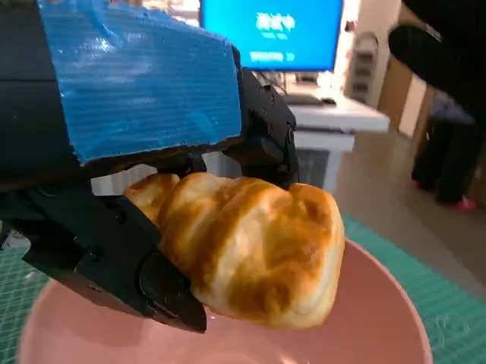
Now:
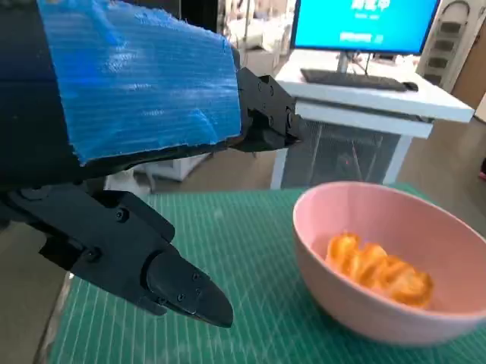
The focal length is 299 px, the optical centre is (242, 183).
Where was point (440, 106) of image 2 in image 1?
[357, 117]
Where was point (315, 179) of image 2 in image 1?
hidden
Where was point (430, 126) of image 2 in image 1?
[353, 138]
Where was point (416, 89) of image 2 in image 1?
[334, 105]
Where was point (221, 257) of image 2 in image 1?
out of view
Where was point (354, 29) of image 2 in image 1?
[263, 48]
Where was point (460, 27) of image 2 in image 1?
[373, 56]
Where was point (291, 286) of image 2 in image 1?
out of view
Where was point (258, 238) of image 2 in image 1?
hidden
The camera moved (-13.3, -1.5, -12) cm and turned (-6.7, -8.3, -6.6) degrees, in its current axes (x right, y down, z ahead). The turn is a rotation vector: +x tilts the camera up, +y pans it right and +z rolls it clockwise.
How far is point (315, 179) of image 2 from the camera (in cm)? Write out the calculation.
Same point in image 1: hidden, so can't triangulate
Depth ≈ 167.6 cm
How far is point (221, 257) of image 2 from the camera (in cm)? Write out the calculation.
Same point in image 1: out of view, so can't triangulate
Depth ≈ 36.9 cm
